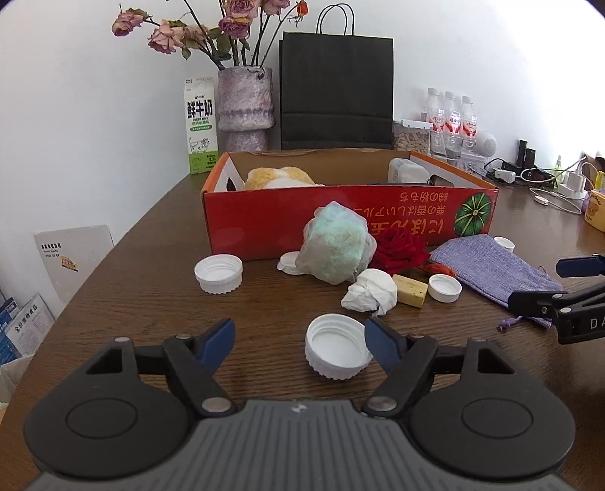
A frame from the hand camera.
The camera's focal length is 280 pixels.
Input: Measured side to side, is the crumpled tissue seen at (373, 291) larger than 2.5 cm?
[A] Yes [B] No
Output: [A] Yes
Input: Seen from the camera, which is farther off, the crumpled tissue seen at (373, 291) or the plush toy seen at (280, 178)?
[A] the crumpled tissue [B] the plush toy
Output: [B] the plush toy
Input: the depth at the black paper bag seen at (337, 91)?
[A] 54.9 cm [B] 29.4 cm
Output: [A] 54.9 cm
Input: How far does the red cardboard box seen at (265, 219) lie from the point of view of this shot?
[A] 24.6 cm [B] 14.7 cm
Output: [A] 24.6 cm
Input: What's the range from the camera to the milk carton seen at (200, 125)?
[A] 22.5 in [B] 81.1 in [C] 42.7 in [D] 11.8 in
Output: [A] 22.5 in
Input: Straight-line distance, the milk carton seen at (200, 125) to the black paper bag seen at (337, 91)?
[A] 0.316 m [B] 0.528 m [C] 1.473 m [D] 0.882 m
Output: [A] 0.316 m
